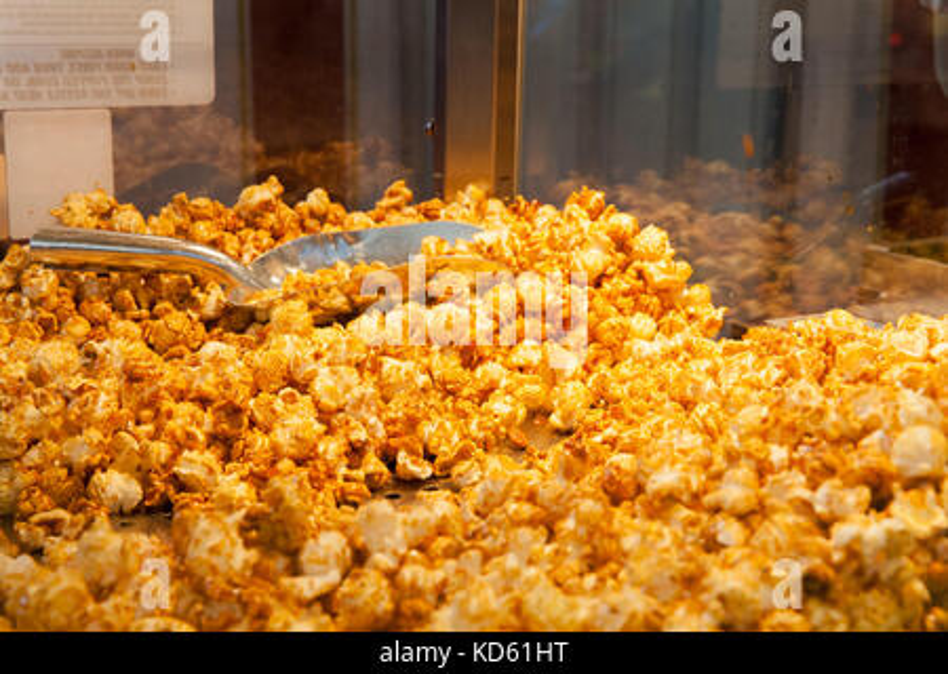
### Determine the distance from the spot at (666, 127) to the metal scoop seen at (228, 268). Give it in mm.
371

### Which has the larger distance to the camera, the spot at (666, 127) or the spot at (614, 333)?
spot at (666, 127)

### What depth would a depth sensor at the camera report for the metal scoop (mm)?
870

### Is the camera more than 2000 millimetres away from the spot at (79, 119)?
No

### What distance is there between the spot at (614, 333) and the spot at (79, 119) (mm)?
338

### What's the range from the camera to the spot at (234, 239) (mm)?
931

